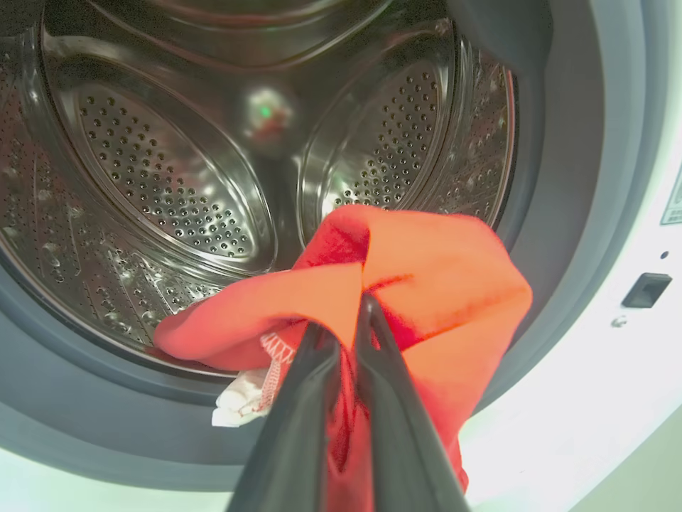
pixel (559, 200) depth (from camera): 0.171m
pixel (417, 72) depth (from camera): 0.441m
pixel (89, 481) depth (from camera): 0.191m
pixel (365, 142) depth (from camera): 0.486m
pixel (301, 200) depth (from camera): 0.513m
pixel (651, 102) depth (from camera): 0.130m
